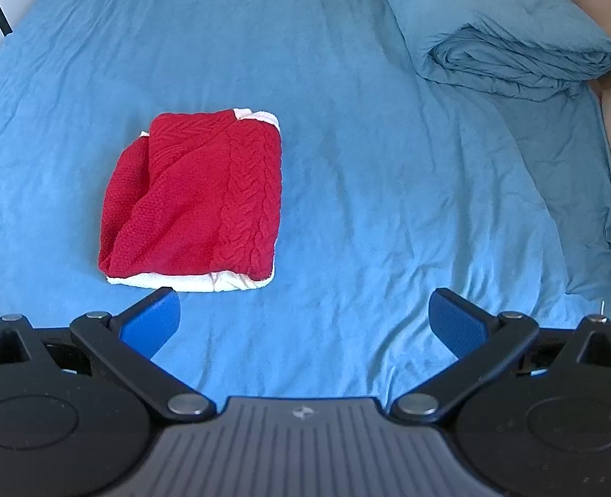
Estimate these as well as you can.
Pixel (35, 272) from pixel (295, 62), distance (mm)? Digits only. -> 706
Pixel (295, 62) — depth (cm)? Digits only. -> 81.6
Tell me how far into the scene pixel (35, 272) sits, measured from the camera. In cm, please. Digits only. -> 58.9
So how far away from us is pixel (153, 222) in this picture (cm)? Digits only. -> 55.1
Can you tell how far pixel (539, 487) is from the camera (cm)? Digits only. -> 3.9
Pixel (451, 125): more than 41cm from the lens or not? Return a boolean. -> true
